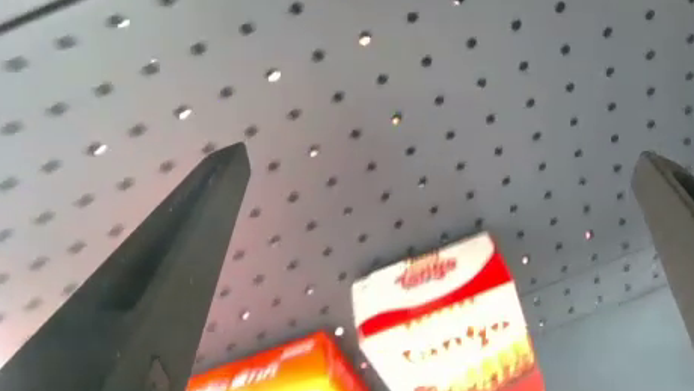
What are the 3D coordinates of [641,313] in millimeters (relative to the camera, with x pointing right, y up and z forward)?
(238, -95, 373)

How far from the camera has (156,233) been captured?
0.099 meters

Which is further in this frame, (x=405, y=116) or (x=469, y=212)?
(x=469, y=212)

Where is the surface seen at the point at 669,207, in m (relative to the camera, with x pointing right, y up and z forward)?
(0.071, -0.003, 0.102)

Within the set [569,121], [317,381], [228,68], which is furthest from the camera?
[317,381]

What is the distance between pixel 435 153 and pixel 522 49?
0.075 metres

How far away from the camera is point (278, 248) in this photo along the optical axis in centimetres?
31.6

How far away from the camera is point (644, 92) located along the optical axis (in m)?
0.278

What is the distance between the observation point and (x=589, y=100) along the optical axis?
0.278 m

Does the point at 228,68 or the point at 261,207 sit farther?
the point at 261,207

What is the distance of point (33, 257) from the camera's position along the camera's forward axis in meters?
0.290

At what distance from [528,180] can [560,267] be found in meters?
0.094

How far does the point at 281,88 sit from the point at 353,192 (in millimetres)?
78

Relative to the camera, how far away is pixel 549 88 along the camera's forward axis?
0.270 meters

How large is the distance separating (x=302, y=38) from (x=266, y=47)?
18 mm

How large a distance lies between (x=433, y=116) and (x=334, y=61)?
0.065 meters

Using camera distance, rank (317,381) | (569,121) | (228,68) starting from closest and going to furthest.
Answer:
(228,68) < (569,121) < (317,381)

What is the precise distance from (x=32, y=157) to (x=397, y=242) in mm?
205

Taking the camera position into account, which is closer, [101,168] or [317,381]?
[101,168]

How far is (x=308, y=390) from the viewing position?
13.51 inches

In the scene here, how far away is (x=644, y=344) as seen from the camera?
0.355m

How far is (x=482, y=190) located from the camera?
31.0 centimetres

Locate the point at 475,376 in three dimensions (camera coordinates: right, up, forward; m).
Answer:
(0.090, -0.125, 0.333)
